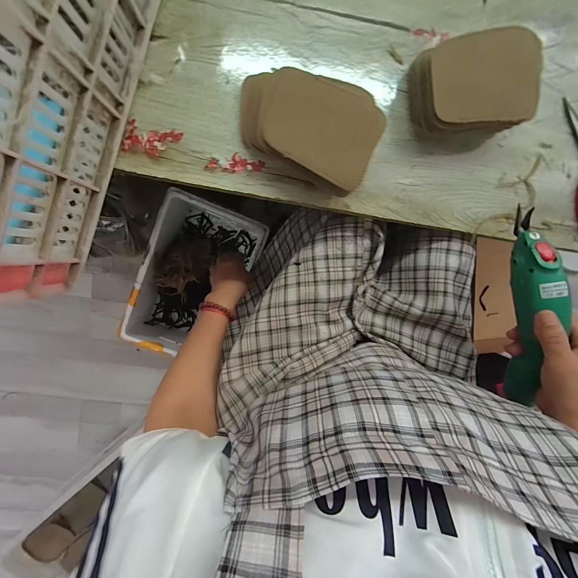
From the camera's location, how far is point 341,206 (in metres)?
0.330

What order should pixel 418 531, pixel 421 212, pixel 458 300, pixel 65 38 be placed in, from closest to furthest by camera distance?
1. pixel 418 531
2. pixel 65 38
3. pixel 421 212
4. pixel 458 300

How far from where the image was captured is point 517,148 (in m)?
0.349

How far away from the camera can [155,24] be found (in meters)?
0.291

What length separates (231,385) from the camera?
0.336 meters

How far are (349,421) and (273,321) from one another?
183 millimetres

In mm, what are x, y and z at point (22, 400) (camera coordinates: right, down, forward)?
(-884, 369, 890)

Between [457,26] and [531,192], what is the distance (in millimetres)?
223

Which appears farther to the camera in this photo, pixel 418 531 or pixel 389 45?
pixel 389 45

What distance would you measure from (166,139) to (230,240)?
0.513 meters

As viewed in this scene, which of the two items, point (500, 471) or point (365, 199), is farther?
point (365, 199)

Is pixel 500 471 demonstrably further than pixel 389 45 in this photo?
No

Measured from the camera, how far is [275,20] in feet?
0.993

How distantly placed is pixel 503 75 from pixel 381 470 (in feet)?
1.299

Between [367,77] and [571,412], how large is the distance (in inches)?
16.51

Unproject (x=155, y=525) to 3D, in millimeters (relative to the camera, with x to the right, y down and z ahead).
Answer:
(-76, 136, 154)

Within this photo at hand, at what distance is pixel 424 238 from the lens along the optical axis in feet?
1.246

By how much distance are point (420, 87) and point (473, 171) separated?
0.407ft

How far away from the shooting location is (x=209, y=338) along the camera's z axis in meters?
0.388

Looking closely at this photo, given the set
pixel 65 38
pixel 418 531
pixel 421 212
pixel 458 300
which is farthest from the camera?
pixel 458 300

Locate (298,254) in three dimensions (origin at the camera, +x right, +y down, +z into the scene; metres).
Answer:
(0.014, -0.048, 0.372)

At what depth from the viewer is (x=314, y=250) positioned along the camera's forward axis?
1.190ft

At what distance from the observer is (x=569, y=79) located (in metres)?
0.343
